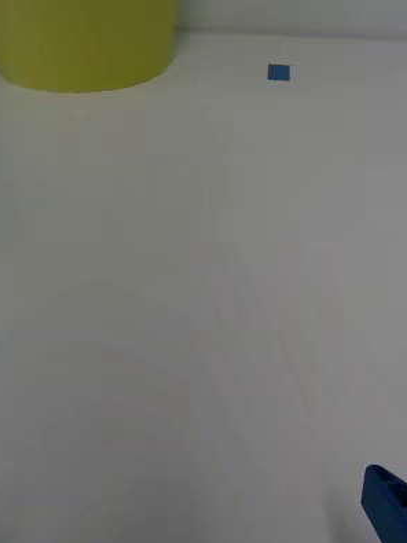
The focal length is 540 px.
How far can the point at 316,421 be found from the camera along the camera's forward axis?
0.201m

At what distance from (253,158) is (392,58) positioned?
0.241 m

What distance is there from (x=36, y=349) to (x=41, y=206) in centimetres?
11.9

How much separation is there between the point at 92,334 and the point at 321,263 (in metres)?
0.122

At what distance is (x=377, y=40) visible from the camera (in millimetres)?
568

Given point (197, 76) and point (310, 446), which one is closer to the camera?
point (310, 446)

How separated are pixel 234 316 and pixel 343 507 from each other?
9.8cm

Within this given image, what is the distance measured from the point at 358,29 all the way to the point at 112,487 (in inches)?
21.00

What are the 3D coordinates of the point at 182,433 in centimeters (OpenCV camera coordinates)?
(-0.8, 6.0, 19.5)

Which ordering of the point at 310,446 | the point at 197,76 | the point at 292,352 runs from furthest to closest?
the point at 197,76 > the point at 292,352 > the point at 310,446

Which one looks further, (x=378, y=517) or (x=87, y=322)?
(x=87, y=322)

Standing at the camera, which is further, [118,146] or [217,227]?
[118,146]

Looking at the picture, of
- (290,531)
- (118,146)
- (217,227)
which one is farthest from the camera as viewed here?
(118,146)

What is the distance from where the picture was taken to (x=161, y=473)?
0.181 m

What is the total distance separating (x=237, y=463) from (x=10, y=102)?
1.213 ft

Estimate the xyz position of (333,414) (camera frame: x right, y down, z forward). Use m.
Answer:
(0.049, 0.054, 0.204)

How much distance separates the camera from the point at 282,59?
1.724 ft

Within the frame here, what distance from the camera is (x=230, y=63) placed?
0.514 metres

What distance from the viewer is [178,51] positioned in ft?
1.779

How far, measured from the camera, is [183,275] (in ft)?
0.883

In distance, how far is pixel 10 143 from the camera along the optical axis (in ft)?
1.261

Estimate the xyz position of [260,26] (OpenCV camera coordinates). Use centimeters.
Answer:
(5.6, -24.6, 58.2)

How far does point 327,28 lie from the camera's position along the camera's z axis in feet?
1.883
